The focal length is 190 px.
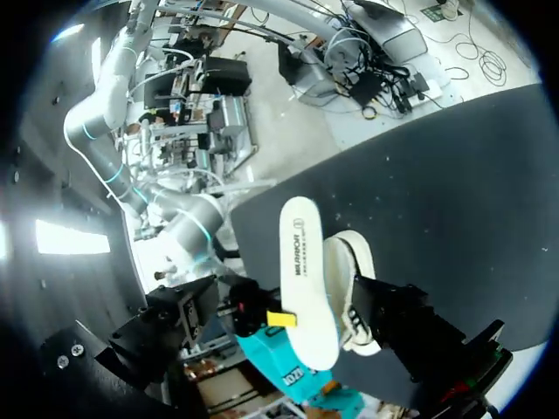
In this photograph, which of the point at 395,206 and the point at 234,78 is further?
the point at 234,78

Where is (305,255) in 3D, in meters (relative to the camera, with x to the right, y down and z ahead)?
(0.024, 0.048, 0.213)

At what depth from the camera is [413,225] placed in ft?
0.724

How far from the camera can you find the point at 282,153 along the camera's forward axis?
152.3 cm

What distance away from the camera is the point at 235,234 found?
0.773 metres

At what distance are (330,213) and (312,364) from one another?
0.266 metres

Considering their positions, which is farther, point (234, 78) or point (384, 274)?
point (234, 78)

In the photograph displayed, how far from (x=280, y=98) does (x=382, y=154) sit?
149.3 cm

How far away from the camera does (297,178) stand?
1.308ft

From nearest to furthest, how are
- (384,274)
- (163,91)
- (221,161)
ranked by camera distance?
(384,274) < (163,91) < (221,161)

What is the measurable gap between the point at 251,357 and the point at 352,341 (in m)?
0.639

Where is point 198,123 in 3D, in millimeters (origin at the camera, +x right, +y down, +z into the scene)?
(-1007, -1067, 1806)

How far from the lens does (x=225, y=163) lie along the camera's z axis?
7.816 ft

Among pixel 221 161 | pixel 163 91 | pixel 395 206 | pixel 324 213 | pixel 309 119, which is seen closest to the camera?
pixel 395 206

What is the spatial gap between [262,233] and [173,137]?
1.899 metres

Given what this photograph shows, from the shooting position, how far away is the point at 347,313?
22.5 centimetres

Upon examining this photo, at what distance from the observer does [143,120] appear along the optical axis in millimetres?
1270

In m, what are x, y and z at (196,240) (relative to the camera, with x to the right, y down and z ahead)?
(-0.189, 0.055, 0.360)

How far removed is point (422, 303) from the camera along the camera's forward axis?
52mm

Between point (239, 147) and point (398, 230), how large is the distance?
2023mm

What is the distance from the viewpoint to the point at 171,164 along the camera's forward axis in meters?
3.276

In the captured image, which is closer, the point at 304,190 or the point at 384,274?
the point at 384,274

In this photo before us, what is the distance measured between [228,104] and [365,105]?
1.523 meters
